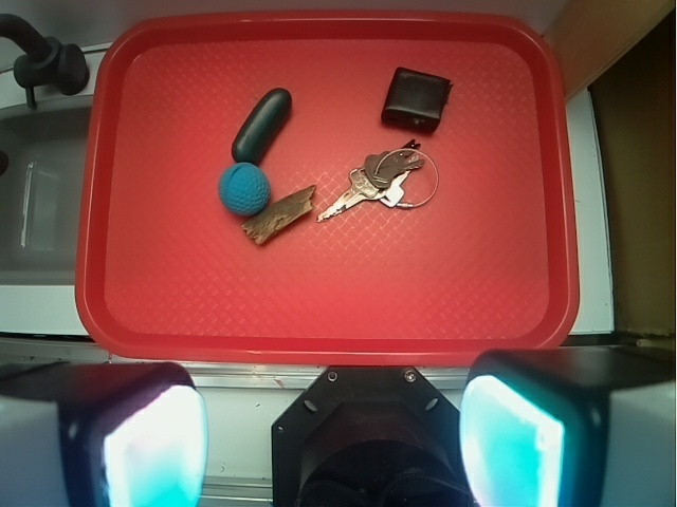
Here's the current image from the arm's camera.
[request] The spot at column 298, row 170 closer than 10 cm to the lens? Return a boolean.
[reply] False
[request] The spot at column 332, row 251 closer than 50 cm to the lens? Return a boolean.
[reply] True
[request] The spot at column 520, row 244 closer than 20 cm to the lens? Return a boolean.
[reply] False
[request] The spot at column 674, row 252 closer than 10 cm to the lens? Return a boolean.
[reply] False
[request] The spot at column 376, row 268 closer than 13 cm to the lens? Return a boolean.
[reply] False
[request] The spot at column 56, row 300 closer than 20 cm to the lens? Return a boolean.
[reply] False
